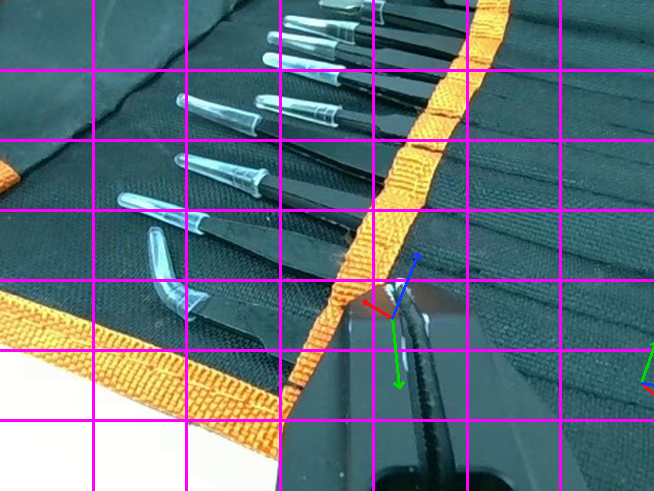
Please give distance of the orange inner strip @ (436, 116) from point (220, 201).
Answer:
5.8 centimeters
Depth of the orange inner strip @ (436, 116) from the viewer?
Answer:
14.2 centimeters
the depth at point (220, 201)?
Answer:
12.8 centimeters
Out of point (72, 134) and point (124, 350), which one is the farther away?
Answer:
point (72, 134)
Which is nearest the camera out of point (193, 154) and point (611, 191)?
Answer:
point (611, 191)
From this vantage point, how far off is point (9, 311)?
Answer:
10.9 centimeters
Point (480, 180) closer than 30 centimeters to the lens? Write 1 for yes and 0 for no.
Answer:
1
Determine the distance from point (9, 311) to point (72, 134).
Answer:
5.5 centimeters
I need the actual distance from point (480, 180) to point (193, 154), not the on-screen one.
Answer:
6.9 centimeters
